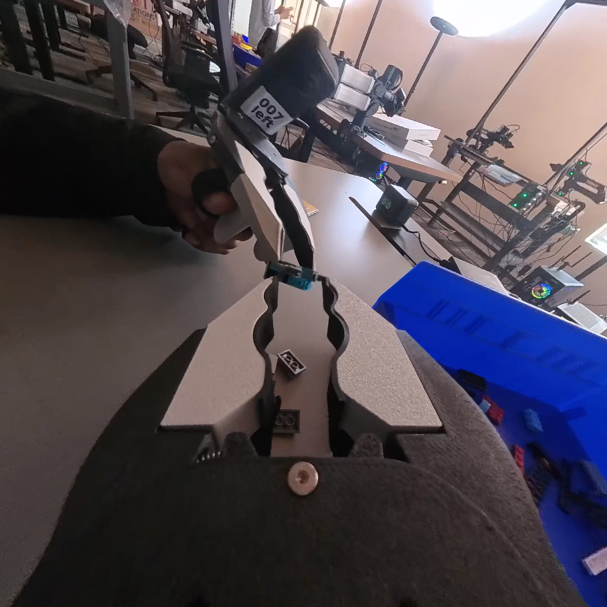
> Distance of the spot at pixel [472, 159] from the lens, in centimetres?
Approximately 256.7 centimetres
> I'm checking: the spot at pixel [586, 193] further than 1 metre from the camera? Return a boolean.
True
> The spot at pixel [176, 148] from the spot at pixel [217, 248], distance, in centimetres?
Approximately 9.3 centimetres
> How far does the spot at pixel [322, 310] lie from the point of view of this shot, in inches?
Approximately 11.6 inches
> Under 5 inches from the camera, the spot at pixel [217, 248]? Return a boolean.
False
